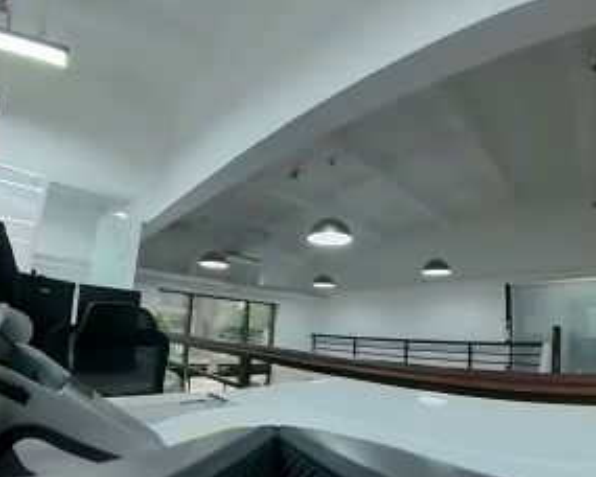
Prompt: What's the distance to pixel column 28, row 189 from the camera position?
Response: 253.8 centimeters

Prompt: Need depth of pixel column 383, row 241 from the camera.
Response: 659.8 centimeters

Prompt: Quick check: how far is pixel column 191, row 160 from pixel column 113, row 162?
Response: 117.9 centimeters

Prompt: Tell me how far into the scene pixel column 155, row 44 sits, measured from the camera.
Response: 278.3 centimeters

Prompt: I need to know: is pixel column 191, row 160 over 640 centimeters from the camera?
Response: no

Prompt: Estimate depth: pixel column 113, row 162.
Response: 316.3 centimeters

